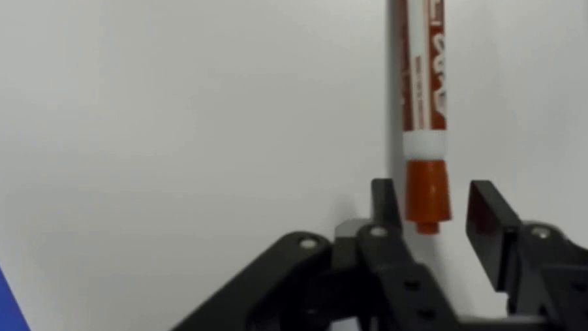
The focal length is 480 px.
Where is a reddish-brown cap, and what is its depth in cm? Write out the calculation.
Position in the image: (427, 187)
Edge pixels: (428, 161), (428, 234)
Apparent size = 234 - 161 = 73 px
Real size: about 2.8 cm
Depth = focal length * real size / apparent size = 480 * 2.8 / 73 = 18.4 cm
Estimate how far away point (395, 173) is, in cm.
20.6
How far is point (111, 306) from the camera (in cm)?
20.5
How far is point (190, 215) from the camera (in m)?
0.202
